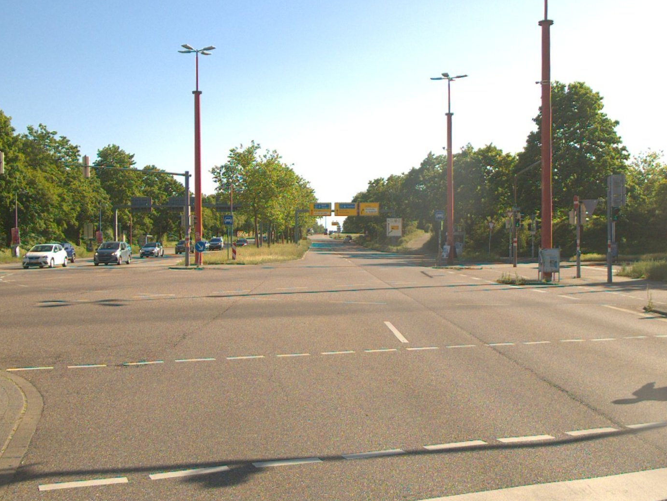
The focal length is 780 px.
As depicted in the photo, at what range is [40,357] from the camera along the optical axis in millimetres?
10606

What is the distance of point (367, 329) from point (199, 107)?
3592cm

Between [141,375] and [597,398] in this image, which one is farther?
[141,375]

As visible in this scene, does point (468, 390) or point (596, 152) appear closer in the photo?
point (468, 390)

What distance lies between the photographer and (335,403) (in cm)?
782

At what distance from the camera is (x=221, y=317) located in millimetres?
15938

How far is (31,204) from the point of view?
241 feet

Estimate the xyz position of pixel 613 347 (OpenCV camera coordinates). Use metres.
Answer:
(4.27, 1.41, 12.03)

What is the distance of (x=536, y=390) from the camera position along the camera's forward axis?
847 centimetres

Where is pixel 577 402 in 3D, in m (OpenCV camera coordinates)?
(2.43, 1.45, 7.89)

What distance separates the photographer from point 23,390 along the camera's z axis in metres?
8.34

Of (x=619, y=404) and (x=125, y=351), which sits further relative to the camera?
(x=125, y=351)

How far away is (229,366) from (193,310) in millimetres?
7661

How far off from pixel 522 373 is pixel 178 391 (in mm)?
4119

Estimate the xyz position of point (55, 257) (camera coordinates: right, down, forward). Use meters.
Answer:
(-17.10, 0.40, 47.71)

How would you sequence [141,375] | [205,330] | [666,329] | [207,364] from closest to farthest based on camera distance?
[141,375], [207,364], [205,330], [666,329]

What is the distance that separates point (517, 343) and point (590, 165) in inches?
2132

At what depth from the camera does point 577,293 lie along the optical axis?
2381cm

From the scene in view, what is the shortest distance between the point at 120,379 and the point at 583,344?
7.21 meters

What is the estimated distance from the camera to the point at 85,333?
13.1 m

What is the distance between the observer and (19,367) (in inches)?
390

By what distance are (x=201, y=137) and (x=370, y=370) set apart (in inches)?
1566

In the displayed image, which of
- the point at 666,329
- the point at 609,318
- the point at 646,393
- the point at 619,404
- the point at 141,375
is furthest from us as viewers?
the point at 609,318
